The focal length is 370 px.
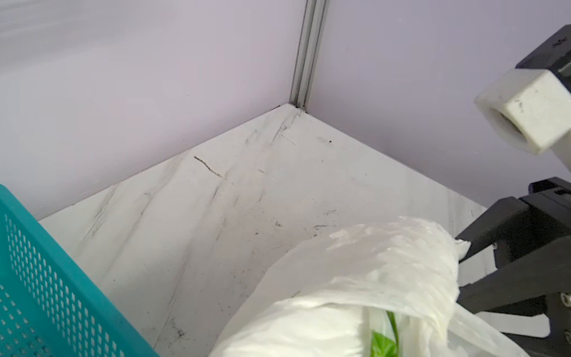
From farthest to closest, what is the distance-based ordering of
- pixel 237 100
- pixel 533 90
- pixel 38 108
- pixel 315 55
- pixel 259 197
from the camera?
pixel 315 55 > pixel 237 100 > pixel 259 197 > pixel 38 108 > pixel 533 90

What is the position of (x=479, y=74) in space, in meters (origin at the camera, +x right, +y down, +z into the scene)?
(0.284, -0.145, 0.668)

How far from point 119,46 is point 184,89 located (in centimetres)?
13.9

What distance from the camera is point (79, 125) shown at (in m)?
0.488

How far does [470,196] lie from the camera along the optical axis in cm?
73.8

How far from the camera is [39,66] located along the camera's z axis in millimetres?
415

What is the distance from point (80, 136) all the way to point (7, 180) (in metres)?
0.112

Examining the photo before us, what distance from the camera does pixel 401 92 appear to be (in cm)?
75.0

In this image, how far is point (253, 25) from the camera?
68.1 cm

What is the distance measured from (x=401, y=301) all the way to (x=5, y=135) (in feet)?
1.581

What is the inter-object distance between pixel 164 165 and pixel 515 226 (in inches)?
19.55

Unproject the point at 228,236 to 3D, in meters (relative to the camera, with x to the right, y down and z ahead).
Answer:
(-0.083, 0.076, 0.515)

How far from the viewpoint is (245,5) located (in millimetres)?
645

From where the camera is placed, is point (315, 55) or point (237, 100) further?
point (315, 55)

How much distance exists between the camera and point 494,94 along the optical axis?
204 mm

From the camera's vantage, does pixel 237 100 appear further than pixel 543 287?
Yes

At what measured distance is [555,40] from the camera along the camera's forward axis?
20.2cm

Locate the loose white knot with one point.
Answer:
[374, 289]
